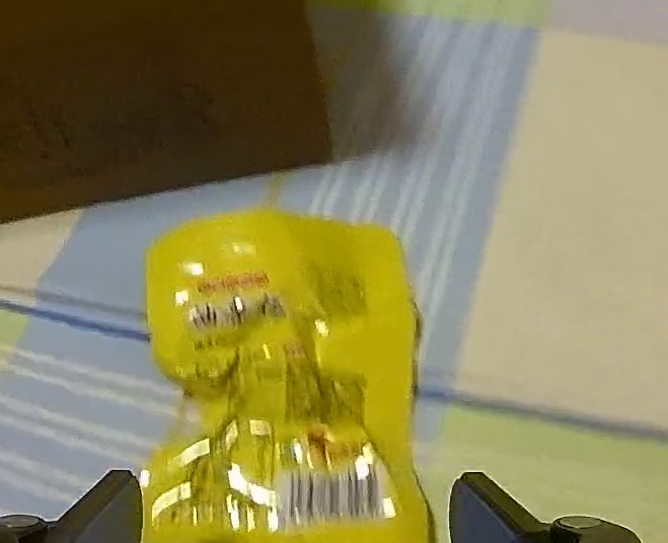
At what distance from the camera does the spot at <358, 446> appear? The distance from the camera to the spot at <358, 446> is 19.7 cm.
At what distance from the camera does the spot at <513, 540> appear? The distance from the camera to the spot at <513, 540> is 10.0 cm.
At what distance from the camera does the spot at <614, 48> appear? The distance from the camera to the spot at <614, 48> is 29.1 cm.
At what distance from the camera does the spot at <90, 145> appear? The distance from the camera to the spot at <90, 145> is 24.9 cm.
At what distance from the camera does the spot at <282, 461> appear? The distance from the camera to the spot at <282, 461> is 19.6 cm.
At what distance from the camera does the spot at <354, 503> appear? The distance from the camera to the spot at <354, 503> is 18.7 cm.
